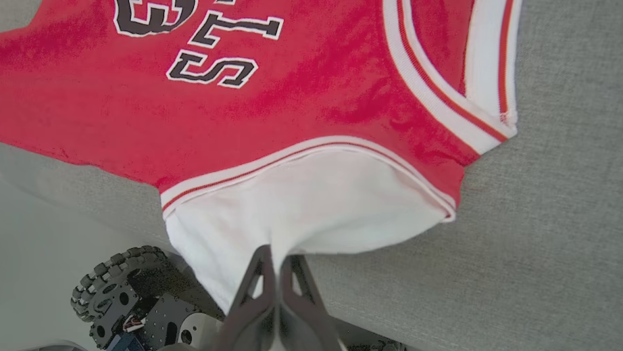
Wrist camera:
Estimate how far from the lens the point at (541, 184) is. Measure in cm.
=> 19.7 centimetres
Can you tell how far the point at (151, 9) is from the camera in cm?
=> 26.7 centimetres
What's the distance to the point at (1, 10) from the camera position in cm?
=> 36.4 centimetres
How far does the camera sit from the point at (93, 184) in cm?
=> 30.8 centimetres
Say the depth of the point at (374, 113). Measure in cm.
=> 21.7 centimetres
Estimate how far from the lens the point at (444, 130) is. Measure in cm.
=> 20.8 centimetres
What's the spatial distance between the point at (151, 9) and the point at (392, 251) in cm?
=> 25.9 centimetres
